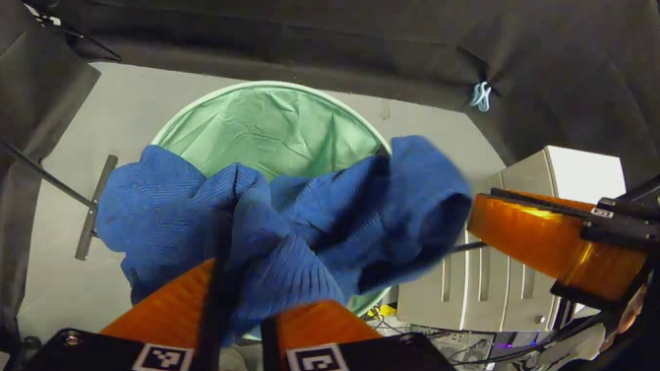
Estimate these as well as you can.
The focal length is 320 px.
<question>Going by depth from the camera, is point (372, 111) the nearer one relative to point (128, 98)? Yes or no?</question>
<answer>No.</answer>
<question>What's nearer the camera in this picture, point (118, 18) or point (317, 84)?</question>
<answer>point (118, 18)</answer>
<question>Between point (255, 24) and point (426, 82), which is further from where the shot was taken?</question>
<answer>point (426, 82)</answer>
<question>How much distance lies between point (317, 84) and point (255, 24), point to point in inches?</question>
<answer>13.8</answer>
<question>More than 10 inches between the camera and point (46, 10)? Yes or no?</question>
<answer>Yes.</answer>
